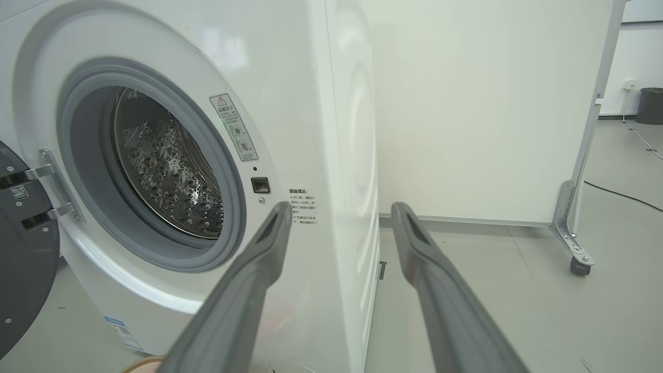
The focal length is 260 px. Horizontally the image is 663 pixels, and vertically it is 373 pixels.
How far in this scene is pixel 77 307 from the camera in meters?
0.824

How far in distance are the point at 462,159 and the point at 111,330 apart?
1205mm

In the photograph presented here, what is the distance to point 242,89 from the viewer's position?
0.855 ft

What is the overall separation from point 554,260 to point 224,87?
1.042 metres

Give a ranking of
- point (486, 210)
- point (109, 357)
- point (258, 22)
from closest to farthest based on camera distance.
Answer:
point (258, 22), point (109, 357), point (486, 210)

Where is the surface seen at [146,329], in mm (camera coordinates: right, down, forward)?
(-400, 280, 552)

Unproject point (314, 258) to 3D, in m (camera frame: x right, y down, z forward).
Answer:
(-0.018, 0.071, 0.331)

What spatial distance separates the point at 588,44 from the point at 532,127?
23.5cm

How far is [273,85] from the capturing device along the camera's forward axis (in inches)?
9.94

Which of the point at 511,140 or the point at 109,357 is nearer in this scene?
the point at 109,357

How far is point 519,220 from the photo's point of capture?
87.2 cm

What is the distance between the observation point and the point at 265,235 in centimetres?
9.2

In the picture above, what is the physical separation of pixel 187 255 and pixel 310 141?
33.4 centimetres

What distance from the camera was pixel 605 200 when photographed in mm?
1088

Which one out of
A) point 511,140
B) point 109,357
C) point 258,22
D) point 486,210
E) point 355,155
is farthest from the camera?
point 486,210

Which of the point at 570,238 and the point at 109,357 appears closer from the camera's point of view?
the point at 109,357

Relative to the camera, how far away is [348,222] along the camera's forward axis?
0.368 meters

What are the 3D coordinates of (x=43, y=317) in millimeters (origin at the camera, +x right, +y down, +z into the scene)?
(-940, 380, 796)

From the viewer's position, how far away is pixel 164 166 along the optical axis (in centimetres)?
69.4

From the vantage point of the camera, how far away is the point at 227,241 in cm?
38.0

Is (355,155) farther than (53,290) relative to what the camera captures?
No

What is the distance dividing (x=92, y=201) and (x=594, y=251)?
1.373 m

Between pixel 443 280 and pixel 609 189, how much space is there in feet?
5.714
